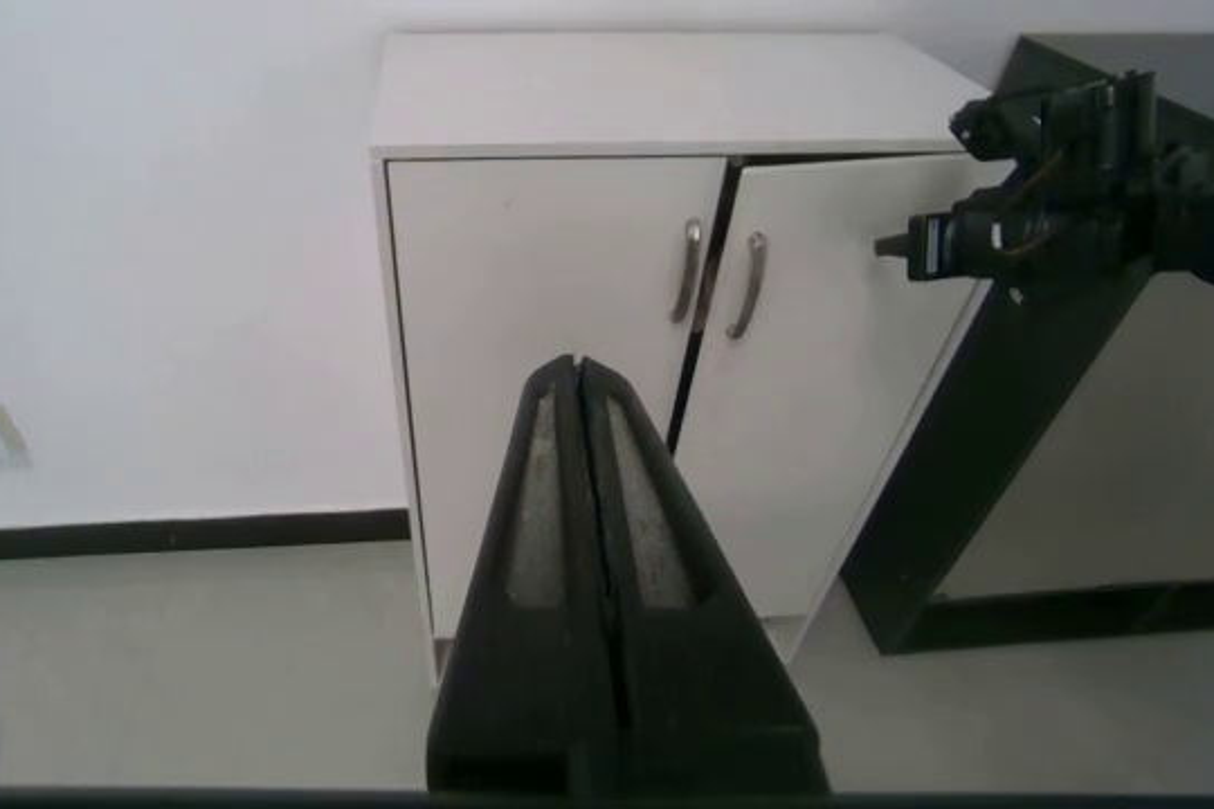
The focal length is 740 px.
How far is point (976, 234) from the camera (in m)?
0.441
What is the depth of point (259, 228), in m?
0.791
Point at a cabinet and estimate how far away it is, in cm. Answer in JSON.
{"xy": [655, 91], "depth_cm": 55.6}
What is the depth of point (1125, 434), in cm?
76.1
